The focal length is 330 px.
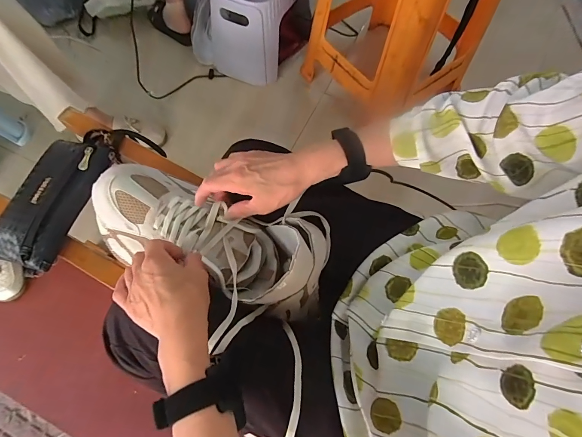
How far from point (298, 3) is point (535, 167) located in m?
0.962

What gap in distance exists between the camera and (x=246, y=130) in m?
1.017

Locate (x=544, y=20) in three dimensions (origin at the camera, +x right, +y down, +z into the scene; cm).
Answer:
(92.8, -72.2, 119.3)

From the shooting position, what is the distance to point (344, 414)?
1.137ft

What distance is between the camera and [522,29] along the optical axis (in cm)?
122.2

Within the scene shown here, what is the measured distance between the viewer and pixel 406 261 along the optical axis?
15.12 inches

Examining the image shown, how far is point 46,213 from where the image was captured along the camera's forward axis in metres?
0.468

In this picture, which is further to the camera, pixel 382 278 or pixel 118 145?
pixel 118 145

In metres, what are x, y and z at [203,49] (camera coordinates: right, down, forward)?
(-0.281, -0.541, 1.046)

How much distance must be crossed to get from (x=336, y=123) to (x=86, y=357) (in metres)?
0.946

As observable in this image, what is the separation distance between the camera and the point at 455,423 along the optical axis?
0.781 feet

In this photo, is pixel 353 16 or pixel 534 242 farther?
pixel 353 16

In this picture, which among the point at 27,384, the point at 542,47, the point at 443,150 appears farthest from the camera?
the point at 542,47

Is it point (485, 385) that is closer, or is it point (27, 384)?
point (485, 385)

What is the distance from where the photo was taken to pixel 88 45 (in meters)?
1.100

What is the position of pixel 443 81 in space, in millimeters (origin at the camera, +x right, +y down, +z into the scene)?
(419, -376, 894)

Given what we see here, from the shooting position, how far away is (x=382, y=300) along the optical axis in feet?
1.222

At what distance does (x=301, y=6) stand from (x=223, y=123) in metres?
0.449

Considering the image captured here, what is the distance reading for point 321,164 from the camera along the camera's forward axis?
1.198ft

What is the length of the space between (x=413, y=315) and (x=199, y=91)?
0.938m

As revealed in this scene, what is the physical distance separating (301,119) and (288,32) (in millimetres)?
292

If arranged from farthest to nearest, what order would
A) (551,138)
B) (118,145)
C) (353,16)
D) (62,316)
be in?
(353,16) → (62,316) → (118,145) → (551,138)

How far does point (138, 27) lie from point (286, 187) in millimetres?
1082
